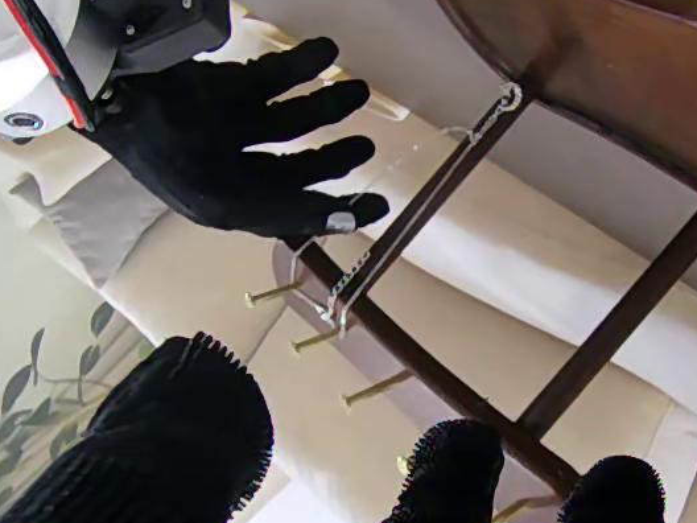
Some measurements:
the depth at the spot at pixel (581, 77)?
It's about 13.0 in away.
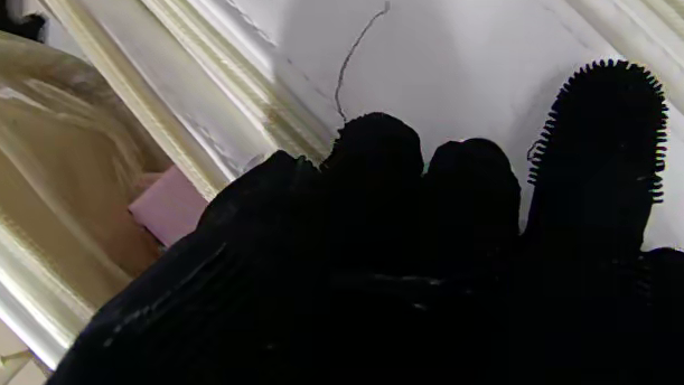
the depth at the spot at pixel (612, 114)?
It's about 4.3 in away.
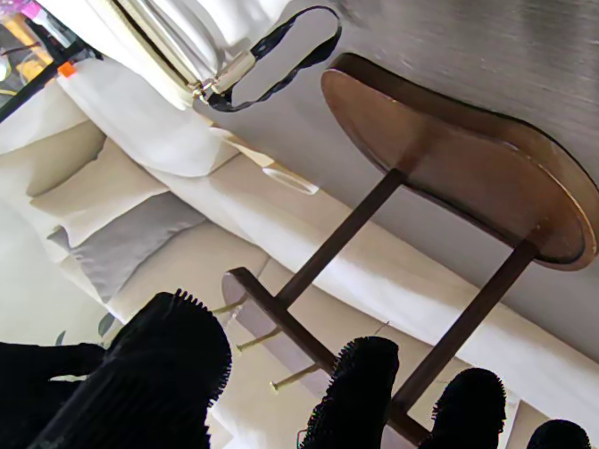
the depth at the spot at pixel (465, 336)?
It's about 11.7 in away.
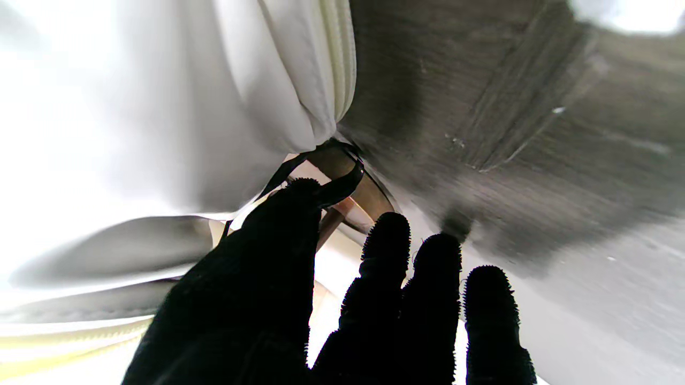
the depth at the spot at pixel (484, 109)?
It's about 2.4 in away.
